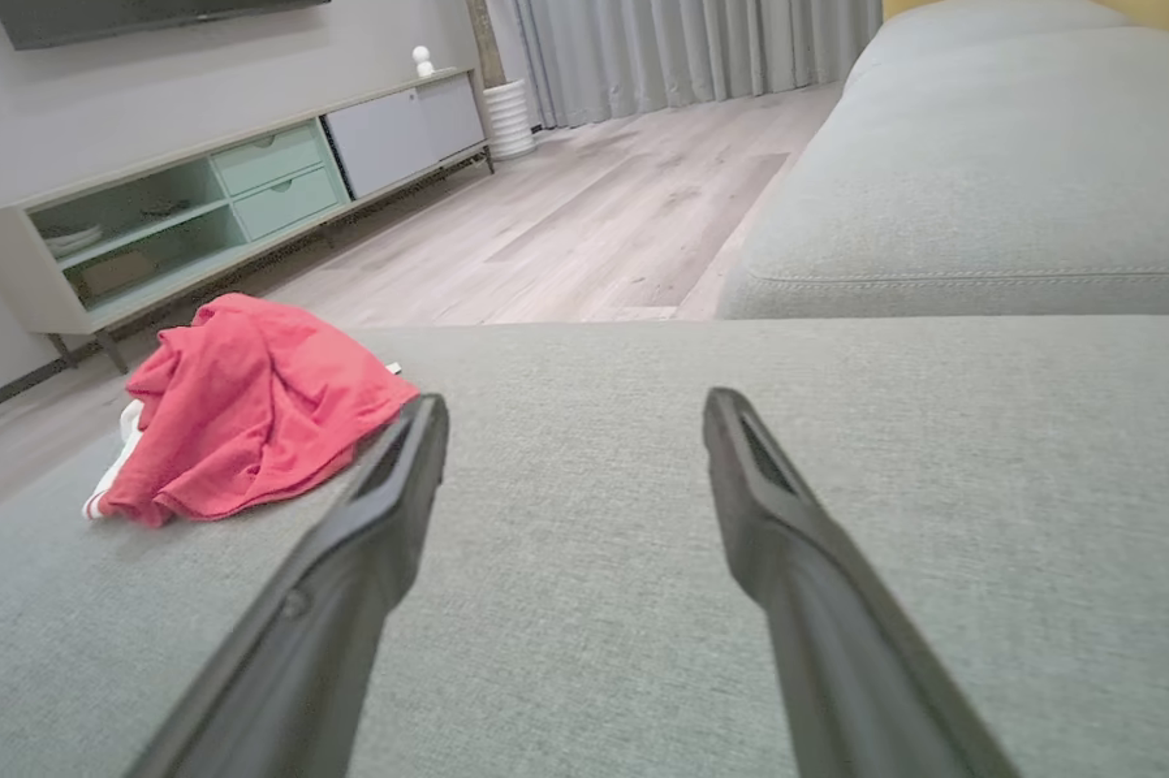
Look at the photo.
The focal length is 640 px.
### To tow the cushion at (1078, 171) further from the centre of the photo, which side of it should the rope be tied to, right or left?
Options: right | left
right

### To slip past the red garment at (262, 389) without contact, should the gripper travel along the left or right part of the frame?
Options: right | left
right

